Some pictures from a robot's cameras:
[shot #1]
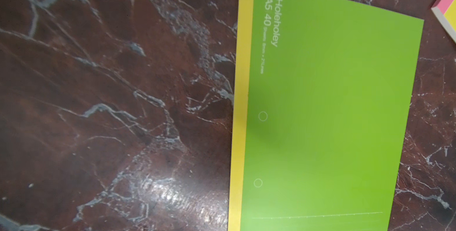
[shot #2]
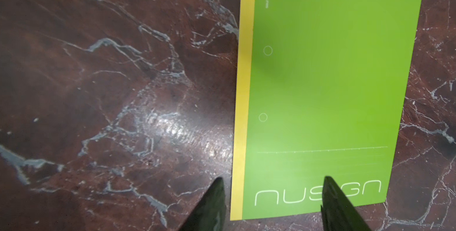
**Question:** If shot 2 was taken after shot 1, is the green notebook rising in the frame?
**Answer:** yes

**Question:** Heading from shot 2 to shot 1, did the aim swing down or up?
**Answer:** up

